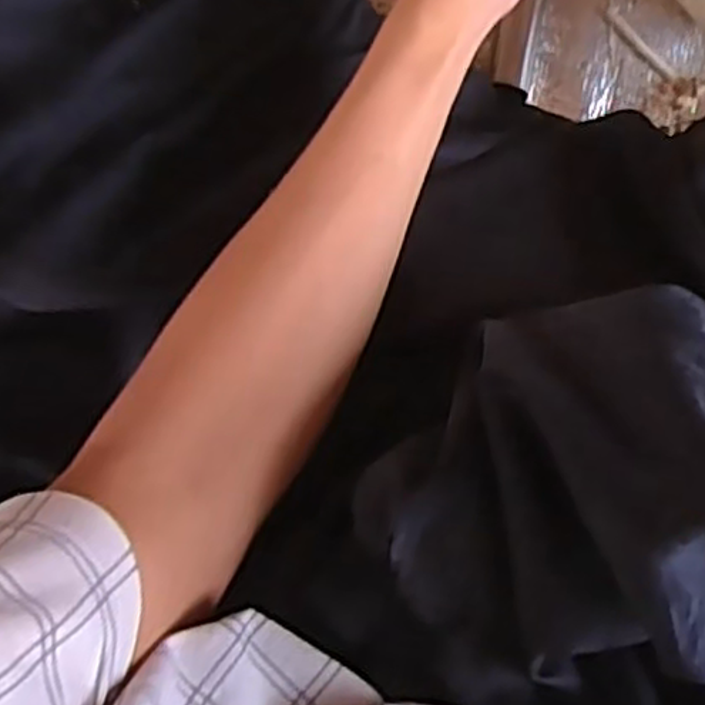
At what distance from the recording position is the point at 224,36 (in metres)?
0.45

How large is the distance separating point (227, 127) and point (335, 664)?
248 millimetres

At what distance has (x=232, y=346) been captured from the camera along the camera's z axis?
0.39 metres

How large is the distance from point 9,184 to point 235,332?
0.15 m

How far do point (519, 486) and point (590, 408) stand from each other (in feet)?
0.14

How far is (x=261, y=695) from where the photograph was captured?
384mm

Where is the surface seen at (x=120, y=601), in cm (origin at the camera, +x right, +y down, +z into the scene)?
(-7.5, 7.9, 33.9)

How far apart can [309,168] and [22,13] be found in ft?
0.58

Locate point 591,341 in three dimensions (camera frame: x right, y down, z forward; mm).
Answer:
(102, -6, 381)

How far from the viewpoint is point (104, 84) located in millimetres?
438

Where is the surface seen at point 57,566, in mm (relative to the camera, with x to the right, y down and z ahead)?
(-90, 63, 321)

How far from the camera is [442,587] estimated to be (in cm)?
37.6

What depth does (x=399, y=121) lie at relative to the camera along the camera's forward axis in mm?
402

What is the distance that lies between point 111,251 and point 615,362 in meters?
0.23

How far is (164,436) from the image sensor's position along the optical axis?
1.261 ft

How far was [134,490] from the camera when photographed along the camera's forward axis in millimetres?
378

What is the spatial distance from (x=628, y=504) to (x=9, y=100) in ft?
1.14

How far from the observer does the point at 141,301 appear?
1.429ft
